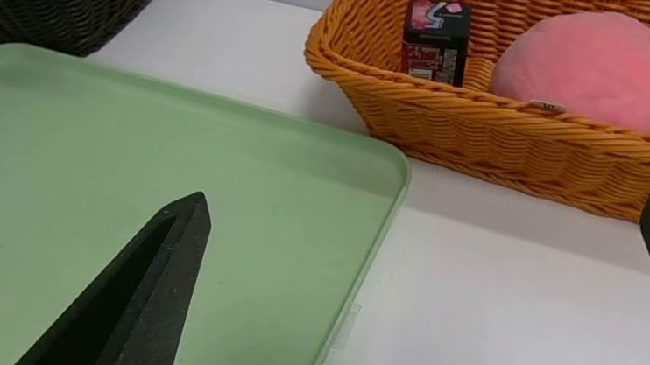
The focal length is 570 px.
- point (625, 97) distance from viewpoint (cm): 31.2
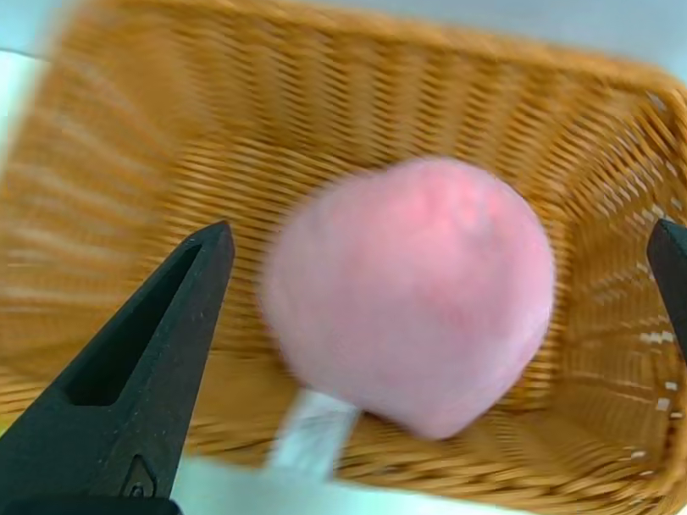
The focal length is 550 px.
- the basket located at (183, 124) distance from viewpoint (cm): 31.7
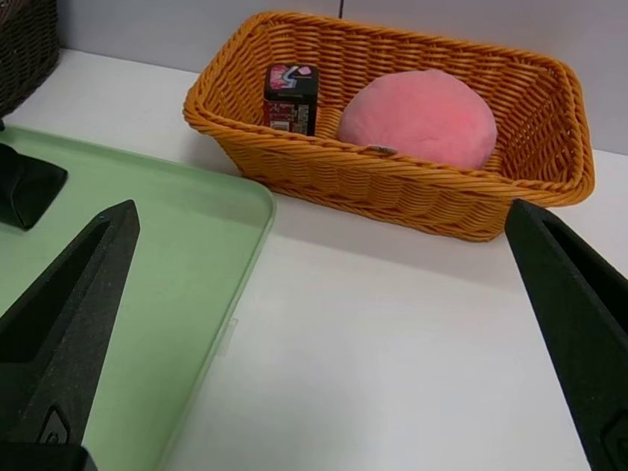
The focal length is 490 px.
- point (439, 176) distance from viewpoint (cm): 32.2
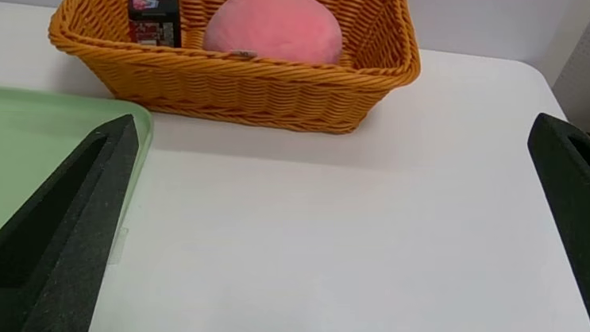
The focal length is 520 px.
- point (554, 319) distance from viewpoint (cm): 35.6
